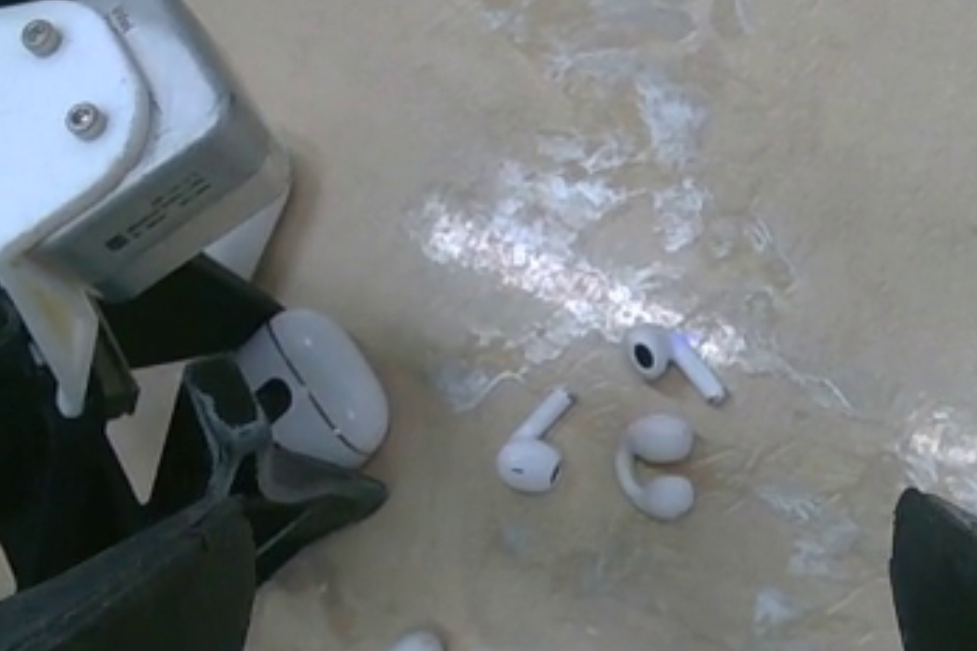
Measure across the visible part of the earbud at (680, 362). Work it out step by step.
Actual size ≈ 2.6 cm
Opposite edges: (627, 343), (714, 374)
Apparent size = sqrt((714 - 627)^2 + (374 - 343)^2) = 92 px
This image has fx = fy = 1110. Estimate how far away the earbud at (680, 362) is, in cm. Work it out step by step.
Depth = focal length * actual size / apparent size = 1110 * 2.6 / 92 = 31.4 cm
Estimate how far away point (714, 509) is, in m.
0.296
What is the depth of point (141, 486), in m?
0.356
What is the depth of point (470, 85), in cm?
35.0
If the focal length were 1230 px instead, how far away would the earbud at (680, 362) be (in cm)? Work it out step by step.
Depth = focal length * actual size / apparent size = 1230 * 2.6 / 92 = 34.8 cm
